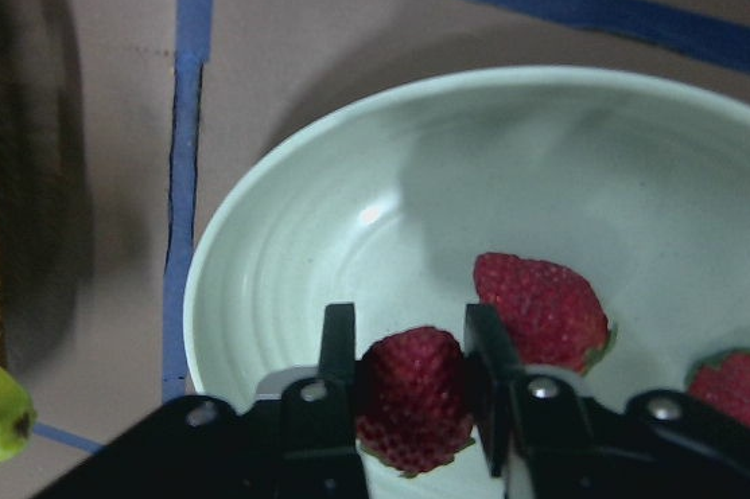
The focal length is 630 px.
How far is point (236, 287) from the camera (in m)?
0.18
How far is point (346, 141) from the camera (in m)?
0.15
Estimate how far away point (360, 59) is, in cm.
15.8
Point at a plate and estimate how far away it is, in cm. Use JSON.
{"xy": [636, 180], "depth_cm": 15.2}
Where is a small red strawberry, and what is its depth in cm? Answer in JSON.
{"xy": [415, 420], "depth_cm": 13.5}
